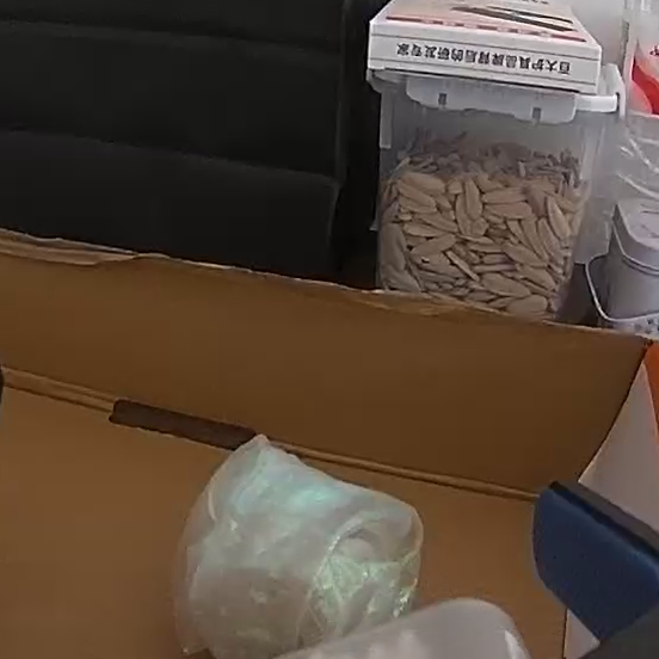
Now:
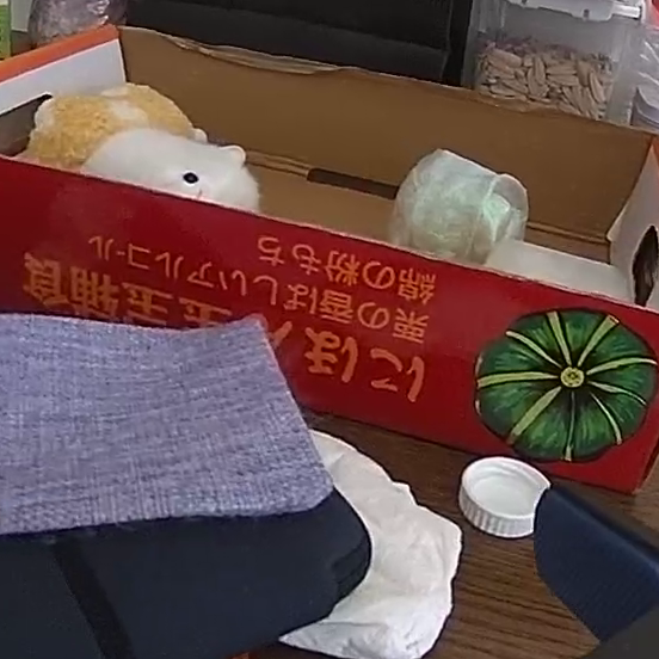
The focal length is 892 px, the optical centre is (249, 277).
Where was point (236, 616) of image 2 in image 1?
out of view
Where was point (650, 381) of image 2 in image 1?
out of view
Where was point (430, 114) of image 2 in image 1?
[282, 322]
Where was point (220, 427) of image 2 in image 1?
out of view
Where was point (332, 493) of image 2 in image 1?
out of view
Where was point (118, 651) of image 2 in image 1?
out of view
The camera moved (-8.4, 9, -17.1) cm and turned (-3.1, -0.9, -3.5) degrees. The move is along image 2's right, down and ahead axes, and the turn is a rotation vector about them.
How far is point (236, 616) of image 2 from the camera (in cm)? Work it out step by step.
Match in image 1: out of view, so can't triangulate
Estimated depth ~ 18.7 cm
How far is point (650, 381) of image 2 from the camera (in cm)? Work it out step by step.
Match in image 1: out of view, so can't triangulate
Estimated depth ~ 25.9 cm
